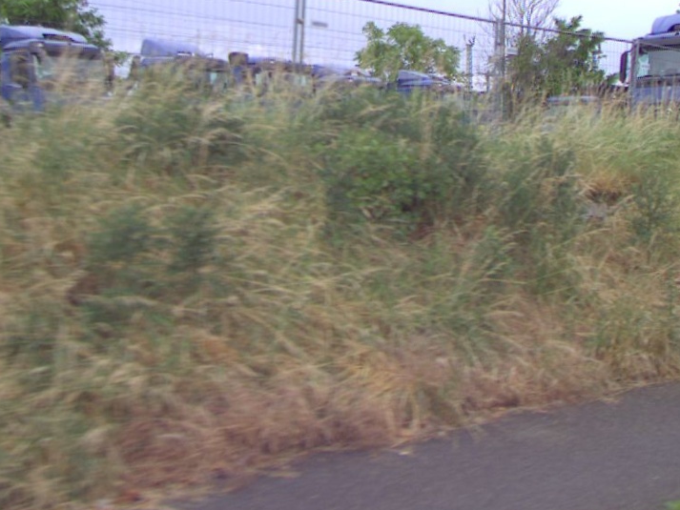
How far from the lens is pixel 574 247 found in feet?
26.3

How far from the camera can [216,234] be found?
622 cm

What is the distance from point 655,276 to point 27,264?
20.2 ft

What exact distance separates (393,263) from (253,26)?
8.25ft

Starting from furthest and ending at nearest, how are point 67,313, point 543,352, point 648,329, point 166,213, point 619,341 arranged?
point 648,329 → point 619,341 → point 543,352 → point 166,213 → point 67,313

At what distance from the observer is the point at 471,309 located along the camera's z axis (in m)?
7.07

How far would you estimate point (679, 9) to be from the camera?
23581 millimetres

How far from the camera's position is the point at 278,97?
9.69 metres

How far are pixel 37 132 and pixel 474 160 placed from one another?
4269 millimetres

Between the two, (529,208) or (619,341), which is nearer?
(619,341)

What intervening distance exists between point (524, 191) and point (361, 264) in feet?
6.73

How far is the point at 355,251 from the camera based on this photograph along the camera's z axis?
7.38 meters

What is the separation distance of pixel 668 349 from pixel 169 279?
13.6ft

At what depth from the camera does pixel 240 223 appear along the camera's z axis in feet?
23.3

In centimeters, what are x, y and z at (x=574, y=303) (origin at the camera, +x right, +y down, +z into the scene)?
(170, 34, 708)

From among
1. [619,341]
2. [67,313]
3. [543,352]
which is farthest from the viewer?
[619,341]

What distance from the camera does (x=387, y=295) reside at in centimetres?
699

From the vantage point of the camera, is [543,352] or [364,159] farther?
[364,159]

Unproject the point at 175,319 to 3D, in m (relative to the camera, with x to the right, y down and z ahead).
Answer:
(-1.03, 0.39, 5.88)

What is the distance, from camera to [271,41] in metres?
9.84

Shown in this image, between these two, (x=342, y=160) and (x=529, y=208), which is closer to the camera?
(x=342, y=160)

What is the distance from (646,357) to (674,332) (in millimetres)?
369

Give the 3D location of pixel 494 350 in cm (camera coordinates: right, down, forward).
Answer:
(106, 63, 667)
